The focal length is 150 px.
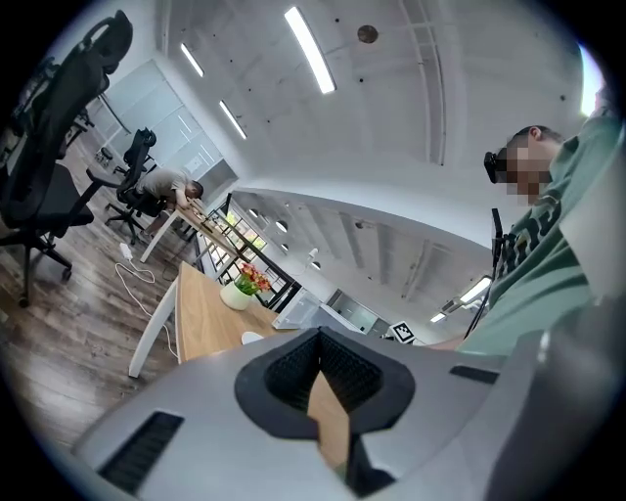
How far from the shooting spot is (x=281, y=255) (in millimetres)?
7562

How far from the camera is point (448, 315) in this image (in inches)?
131.18

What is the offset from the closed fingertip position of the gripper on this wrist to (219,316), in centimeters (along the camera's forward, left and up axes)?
(29.1, 31.0, -14.3)

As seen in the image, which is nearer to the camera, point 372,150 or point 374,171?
point 374,171

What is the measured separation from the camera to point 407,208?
1.40 metres

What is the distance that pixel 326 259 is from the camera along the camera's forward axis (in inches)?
302.14

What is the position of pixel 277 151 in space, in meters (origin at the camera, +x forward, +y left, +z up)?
(4.033, 1.192, 3.253)

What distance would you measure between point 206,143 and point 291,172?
9.671 feet

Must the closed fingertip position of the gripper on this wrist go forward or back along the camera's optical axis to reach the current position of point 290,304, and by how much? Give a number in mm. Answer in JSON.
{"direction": "forward", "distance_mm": 580}

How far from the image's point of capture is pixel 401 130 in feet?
5.58

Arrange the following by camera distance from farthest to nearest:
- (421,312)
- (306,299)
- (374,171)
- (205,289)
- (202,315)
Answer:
1. (421,312)
2. (374,171)
3. (306,299)
4. (205,289)
5. (202,315)

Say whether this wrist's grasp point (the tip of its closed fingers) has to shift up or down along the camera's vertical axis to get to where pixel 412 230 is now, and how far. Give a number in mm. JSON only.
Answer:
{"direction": "up", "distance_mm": 307}

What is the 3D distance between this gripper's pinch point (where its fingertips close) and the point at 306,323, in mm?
966

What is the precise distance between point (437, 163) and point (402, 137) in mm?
705

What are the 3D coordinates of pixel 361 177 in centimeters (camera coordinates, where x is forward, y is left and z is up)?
(203.7, -69.7, 116.2)

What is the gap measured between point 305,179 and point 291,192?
17.62 inches

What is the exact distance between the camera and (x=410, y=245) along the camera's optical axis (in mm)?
3521

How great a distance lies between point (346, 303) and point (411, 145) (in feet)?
21.15

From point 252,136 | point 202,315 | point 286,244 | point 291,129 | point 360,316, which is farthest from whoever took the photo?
point 286,244

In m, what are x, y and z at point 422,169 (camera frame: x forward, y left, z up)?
(1.649, -1.501, 1.193)

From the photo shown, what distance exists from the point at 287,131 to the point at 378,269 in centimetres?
549.8

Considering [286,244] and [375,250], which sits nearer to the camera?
[375,250]

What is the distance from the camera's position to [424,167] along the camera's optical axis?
64.75 inches

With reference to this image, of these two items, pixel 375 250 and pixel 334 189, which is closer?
pixel 334 189

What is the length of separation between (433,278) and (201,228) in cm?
536.5

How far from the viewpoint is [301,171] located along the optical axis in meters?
3.05

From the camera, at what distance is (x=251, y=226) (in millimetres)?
6904
